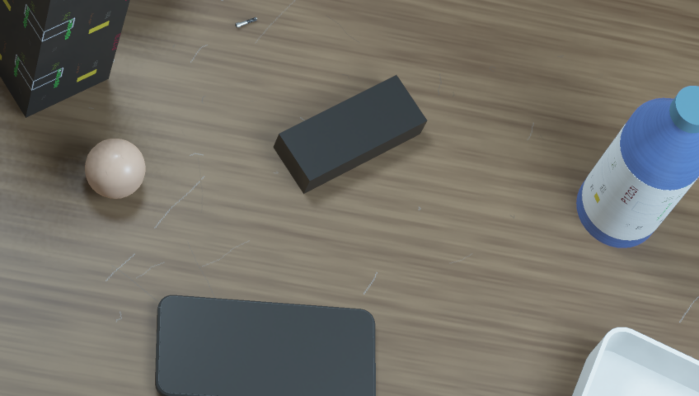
Question: What's the range from the camera to point x=682, y=370 (metres)? A rough figure will do. Just the number.
Answer: 1.8

Question: Estimate the camera's range to the phone @ x=262, y=349. Give it in metres. A rough figure will do. Just the number.
Answer: 1.7

Question: Based on this photo, what's the distance between the phone @ x=262, y=349 and the block @ x=349, y=134 (metres)? A rough figure will do. Just the number.
Answer: 0.2

Question: Range to the bottle @ x=643, y=172 (metres)? A rough figure will do. Just the number.
Answer: 1.7

Question: distance from camera to point x=407, y=129 (metres)? A rough figure will do. Just the number.
Answer: 1.8

